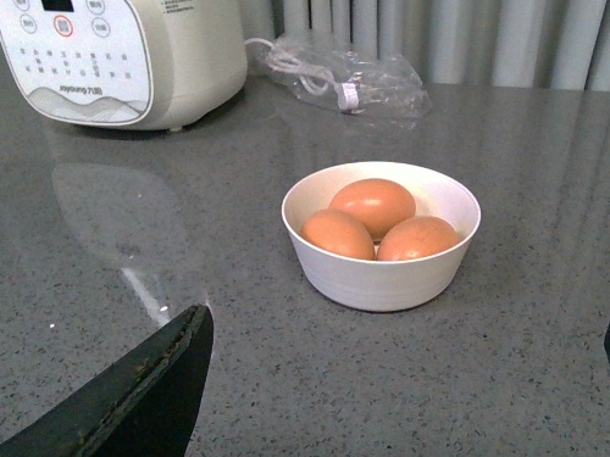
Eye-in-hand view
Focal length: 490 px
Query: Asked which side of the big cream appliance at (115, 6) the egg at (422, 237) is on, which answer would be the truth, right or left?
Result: Right.
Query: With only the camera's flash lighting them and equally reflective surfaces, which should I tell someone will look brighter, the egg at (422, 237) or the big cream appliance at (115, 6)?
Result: The egg.
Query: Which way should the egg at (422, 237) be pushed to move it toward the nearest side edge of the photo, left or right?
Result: Right.
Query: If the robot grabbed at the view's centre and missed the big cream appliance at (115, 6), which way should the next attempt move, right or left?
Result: Left.
